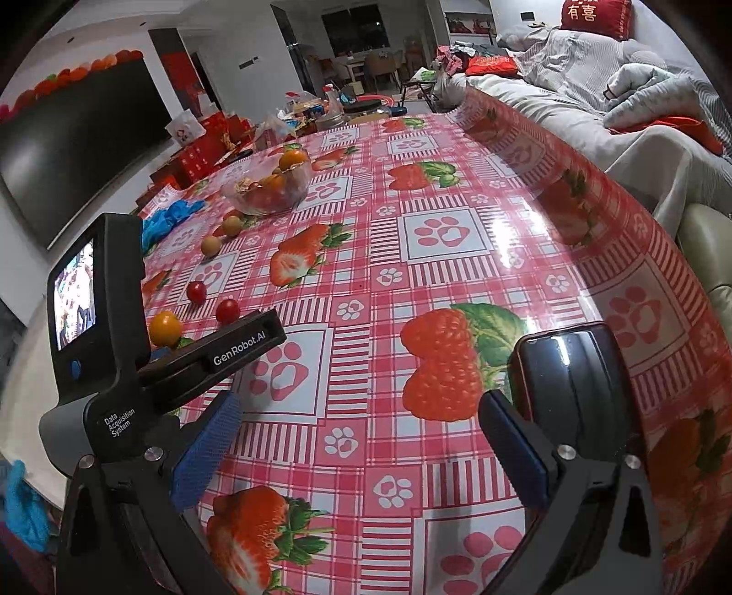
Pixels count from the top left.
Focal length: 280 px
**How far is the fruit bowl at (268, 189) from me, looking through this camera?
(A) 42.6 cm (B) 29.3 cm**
(B) 29.3 cm

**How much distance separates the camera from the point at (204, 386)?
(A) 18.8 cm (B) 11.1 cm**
(B) 11.1 cm

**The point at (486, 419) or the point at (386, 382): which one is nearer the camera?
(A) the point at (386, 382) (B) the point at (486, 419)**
(B) the point at (486, 419)

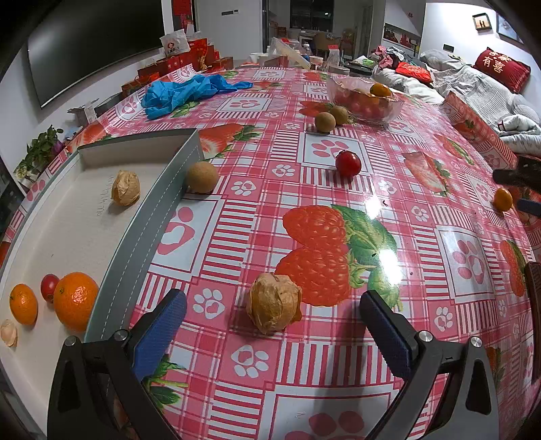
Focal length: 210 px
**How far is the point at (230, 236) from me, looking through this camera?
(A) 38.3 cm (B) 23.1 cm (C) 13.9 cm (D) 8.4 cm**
(C) 13.9 cm

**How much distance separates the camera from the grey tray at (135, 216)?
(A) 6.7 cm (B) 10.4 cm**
(B) 10.4 cm

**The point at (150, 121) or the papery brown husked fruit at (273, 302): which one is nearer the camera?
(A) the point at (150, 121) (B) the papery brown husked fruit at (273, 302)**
(B) the papery brown husked fruit at (273, 302)

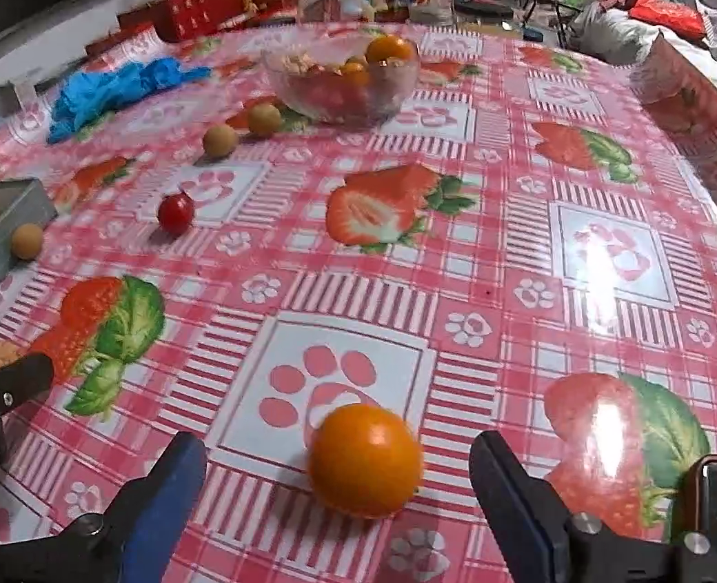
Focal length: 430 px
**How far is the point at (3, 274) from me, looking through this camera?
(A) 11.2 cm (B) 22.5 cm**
(B) 22.5 cm

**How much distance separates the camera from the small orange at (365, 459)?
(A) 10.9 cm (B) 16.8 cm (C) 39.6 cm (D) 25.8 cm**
(A) 10.9 cm

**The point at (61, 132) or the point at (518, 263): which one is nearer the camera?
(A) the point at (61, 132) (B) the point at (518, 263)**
(B) the point at (518, 263)

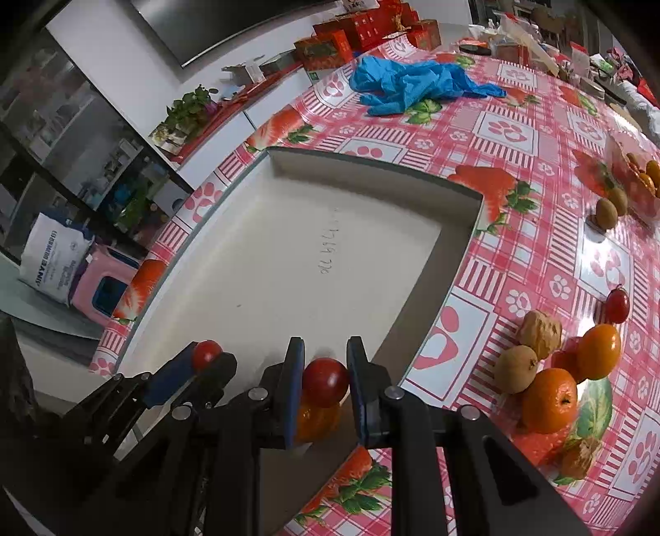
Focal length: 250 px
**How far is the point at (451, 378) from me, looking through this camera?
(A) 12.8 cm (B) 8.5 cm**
(A) 12.8 cm

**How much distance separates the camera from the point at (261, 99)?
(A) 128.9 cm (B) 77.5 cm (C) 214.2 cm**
(A) 128.9 cm

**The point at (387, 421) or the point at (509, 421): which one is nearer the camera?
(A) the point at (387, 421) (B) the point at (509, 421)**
(A) the point at (387, 421)

